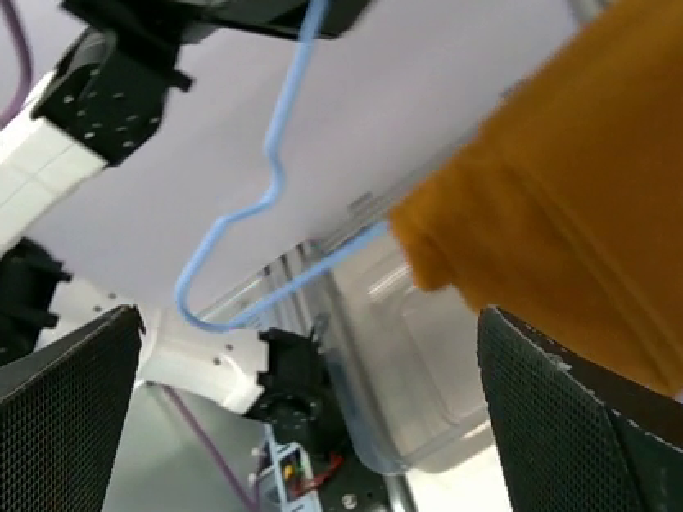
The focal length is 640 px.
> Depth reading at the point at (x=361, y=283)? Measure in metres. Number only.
0.807
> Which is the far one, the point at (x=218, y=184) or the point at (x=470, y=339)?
point at (x=218, y=184)
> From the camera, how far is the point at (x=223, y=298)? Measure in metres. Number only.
0.944
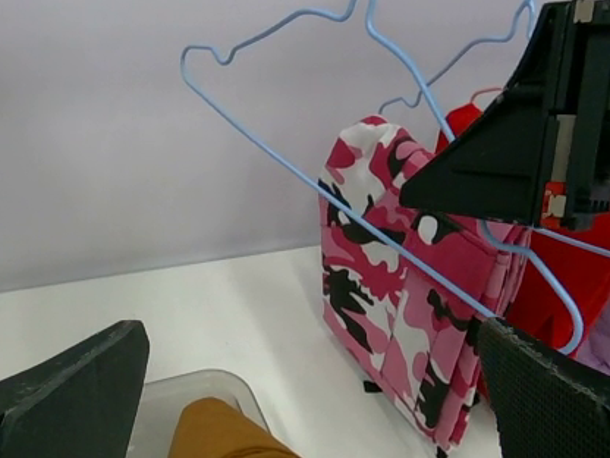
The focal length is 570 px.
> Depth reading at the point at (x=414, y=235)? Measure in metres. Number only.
0.540
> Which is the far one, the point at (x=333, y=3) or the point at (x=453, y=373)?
point at (x=333, y=3)
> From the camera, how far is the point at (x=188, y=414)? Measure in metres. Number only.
0.512
